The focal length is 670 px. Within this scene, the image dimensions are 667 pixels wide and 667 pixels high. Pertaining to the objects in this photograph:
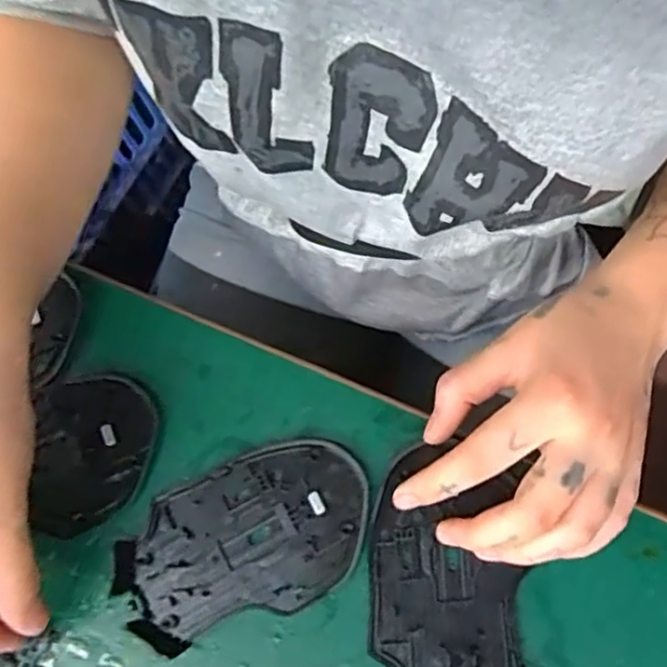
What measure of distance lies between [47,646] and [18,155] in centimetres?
22.1

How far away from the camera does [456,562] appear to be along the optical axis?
297mm

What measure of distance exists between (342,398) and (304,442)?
29 mm

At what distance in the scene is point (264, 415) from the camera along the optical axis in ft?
1.111

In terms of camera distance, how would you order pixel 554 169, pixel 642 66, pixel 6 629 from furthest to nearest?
1. pixel 6 629
2. pixel 554 169
3. pixel 642 66

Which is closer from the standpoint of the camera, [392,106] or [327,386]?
[392,106]

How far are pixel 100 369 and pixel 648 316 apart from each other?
268mm

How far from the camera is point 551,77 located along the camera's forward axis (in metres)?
0.218

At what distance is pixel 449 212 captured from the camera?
28.4 centimetres

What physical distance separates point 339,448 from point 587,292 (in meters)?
0.140

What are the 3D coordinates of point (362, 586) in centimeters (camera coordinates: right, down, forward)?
(1.6, 11.5, 30.1)

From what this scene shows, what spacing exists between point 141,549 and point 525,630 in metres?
0.179

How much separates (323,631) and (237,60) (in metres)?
0.238

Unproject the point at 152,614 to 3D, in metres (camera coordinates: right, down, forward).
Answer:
(-0.078, 0.126, 0.310)

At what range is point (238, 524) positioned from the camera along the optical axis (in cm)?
31.8

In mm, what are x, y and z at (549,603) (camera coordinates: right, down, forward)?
(99, 121, 288)

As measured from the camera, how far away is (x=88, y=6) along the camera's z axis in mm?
335

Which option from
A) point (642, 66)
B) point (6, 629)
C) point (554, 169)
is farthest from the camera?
point (6, 629)

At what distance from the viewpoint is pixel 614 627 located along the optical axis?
0.923 feet

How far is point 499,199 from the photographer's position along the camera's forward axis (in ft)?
0.861

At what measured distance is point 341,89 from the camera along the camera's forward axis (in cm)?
25.6

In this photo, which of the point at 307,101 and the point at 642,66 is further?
the point at 307,101

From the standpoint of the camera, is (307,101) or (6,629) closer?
(307,101)
